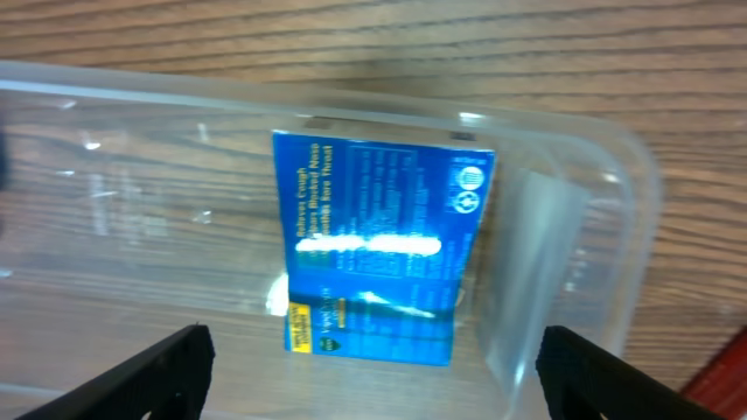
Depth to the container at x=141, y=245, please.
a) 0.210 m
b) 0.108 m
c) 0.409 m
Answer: a) 0.210 m
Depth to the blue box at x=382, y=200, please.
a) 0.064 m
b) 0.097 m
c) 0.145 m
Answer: c) 0.145 m
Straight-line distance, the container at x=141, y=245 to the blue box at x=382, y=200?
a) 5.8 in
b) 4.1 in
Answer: a) 5.8 in
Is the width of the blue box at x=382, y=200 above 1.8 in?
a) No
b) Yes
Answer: b) Yes
